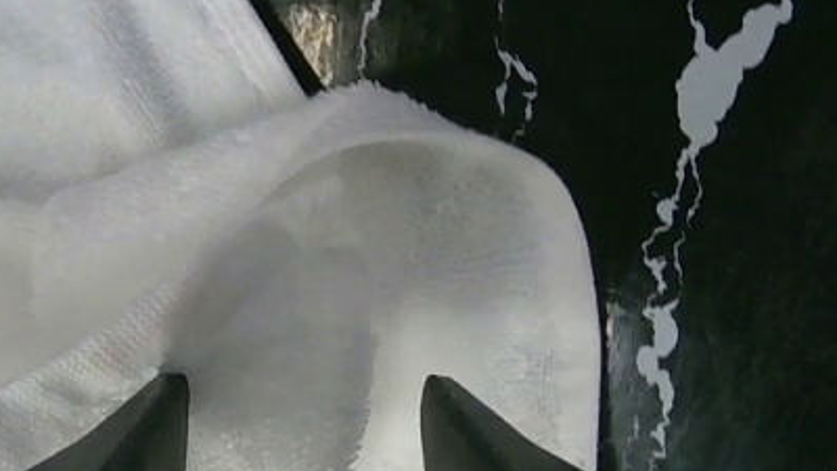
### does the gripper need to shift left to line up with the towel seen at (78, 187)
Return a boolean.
True

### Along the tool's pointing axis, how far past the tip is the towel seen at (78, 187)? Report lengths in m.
About 0.054 metres

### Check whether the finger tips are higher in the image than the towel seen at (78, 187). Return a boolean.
False

